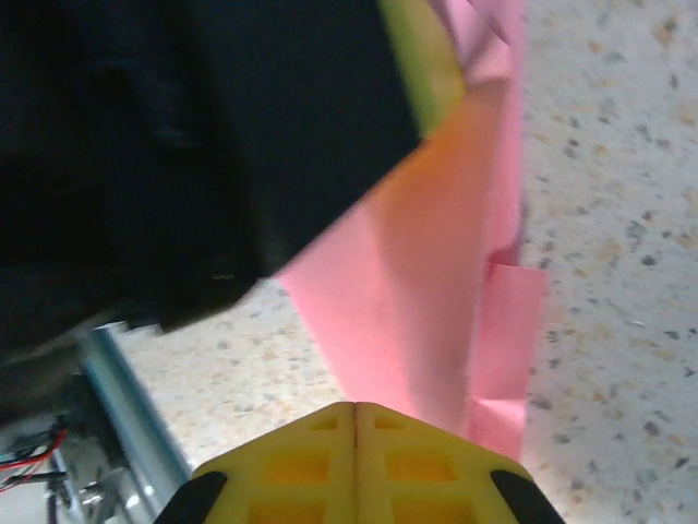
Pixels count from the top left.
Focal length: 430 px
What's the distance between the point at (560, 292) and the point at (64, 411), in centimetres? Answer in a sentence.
The vector from the point at (560, 292) to the point at (64, 411) has a length of 33.4 cm.
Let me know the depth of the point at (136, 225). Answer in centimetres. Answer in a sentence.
The point at (136, 225) lies at roughly 6.5 cm from the camera.
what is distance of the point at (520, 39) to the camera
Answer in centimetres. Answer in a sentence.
The point at (520, 39) is at a depth of 9.7 cm.
